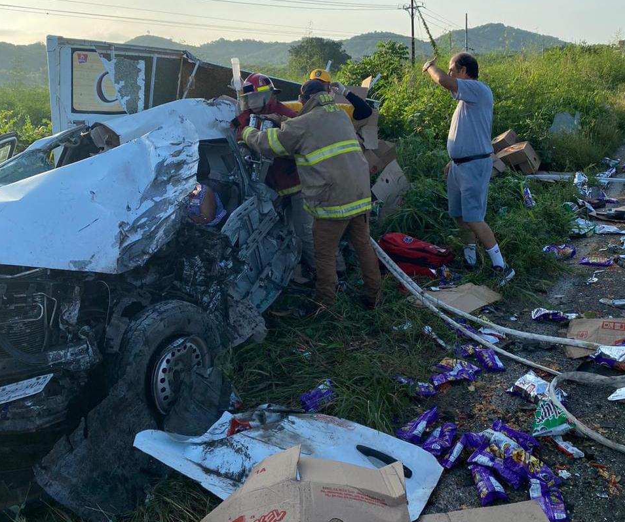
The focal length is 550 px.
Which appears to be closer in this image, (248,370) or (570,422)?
(570,422)

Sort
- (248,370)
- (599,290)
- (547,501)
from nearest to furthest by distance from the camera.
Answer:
(547,501), (248,370), (599,290)

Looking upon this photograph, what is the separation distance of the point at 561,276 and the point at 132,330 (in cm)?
388

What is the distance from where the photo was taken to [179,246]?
3239 mm

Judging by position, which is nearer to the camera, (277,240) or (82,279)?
(82,279)

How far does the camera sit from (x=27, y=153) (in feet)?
12.7

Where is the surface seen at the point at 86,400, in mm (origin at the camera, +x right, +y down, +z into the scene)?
(-1101, 677, 2675)

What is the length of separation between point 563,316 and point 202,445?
286 centimetres

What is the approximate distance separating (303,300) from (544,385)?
1904 millimetres

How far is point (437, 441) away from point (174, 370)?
4.61ft

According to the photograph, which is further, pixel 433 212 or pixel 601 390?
pixel 433 212

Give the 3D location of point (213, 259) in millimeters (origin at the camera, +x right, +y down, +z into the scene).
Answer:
(-584, -10, 3257)

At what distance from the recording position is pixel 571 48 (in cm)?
1409

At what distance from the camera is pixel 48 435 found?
2671 millimetres

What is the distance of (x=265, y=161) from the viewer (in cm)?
400

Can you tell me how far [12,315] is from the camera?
97.2 inches

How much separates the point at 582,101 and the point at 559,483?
880 centimetres

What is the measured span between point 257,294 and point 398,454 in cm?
164

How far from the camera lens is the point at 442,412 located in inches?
124

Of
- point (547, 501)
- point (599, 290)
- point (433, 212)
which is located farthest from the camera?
point (433, 212)

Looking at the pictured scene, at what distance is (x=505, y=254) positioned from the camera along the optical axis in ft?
17.1

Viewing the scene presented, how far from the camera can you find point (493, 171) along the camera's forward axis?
6.91 m

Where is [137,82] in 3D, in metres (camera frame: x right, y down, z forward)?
(-1.73, -1.76, 5.43)
